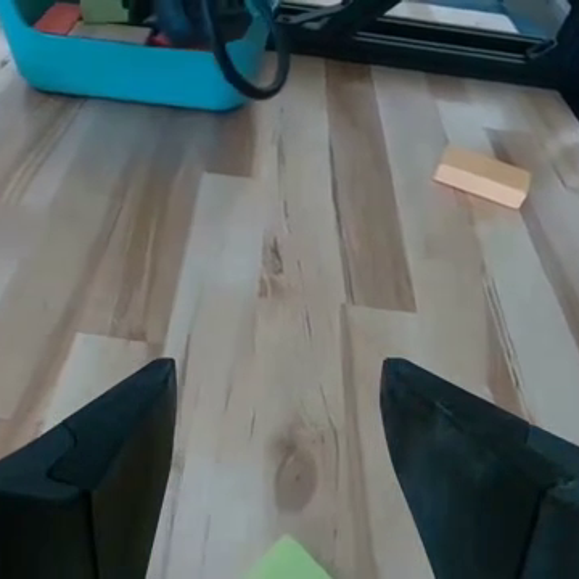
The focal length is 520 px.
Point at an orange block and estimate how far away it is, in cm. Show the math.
Position in the image: (470, 171)
Opposite edges: (441, 162), (528, 191)
Apparent span = √((528 − 441)² + (191 − 162)²) = 92 px
Physical span ≈ 6.0 cm
Distance from the camera = focal length × physical span / apparent span = 520 × 6.0 / 92 = 33.9 cm
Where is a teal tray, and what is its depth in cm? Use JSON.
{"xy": [89, 66], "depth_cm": 36.8}
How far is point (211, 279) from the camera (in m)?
0.288
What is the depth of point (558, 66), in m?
0.476
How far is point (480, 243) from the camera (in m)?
0.331
